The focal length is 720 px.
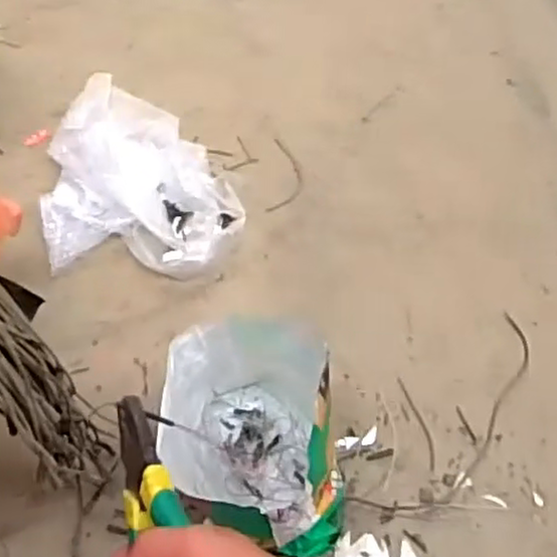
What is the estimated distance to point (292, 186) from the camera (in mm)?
1280

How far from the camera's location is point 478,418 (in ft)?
3.414

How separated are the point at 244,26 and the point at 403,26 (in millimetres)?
323

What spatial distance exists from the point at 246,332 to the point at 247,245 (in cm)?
34.4

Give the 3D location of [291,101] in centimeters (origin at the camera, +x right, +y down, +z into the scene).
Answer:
(2.2, -34.0, 140.9)

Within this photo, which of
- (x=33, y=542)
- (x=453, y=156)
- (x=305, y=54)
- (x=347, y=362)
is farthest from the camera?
(x=305, y=54)

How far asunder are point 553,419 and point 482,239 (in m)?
0.315

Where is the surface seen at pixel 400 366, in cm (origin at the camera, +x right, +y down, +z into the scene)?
(18.2, 13.2, 108.9)

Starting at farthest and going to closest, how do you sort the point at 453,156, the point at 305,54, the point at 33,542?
1. the point at 305,54
2. the point at 453,156
3. the point at 33,542

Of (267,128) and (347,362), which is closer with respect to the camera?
(347,362)

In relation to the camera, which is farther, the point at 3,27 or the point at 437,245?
the point at 3,27

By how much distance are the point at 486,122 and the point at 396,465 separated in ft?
2.254

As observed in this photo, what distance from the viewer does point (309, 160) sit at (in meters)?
1.320

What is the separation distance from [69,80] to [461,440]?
1.027 meters

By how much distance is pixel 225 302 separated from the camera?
1.150 m

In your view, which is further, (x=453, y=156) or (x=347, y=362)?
(x=453, y=156)

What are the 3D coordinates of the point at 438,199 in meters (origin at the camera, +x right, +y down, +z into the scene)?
(0.269, -0.132, 1.248)

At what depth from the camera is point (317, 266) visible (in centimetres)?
116.8

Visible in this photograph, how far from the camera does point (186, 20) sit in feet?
5.086

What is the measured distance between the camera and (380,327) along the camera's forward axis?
1.114 meters

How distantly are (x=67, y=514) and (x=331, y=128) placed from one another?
0.828 m

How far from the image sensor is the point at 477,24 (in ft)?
4.816

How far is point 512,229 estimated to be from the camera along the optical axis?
1.225 m
